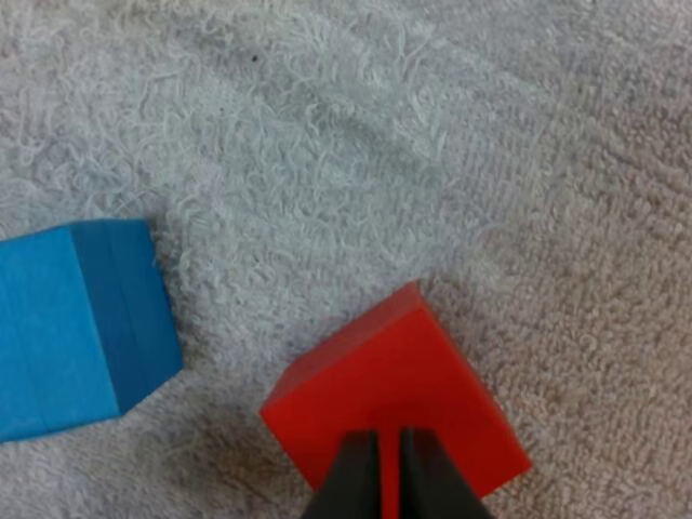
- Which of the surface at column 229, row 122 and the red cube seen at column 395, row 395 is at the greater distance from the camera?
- the surface at column 229, row 122
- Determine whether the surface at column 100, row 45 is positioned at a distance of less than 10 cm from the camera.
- no
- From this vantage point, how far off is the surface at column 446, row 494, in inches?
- approx. 3.4 in
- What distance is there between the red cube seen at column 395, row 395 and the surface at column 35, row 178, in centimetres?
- approx. 10.5 cm
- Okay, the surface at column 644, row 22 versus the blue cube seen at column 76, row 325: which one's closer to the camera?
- the blue cube seen at column 76, row 325
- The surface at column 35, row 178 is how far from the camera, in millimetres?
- approx. 162 mm
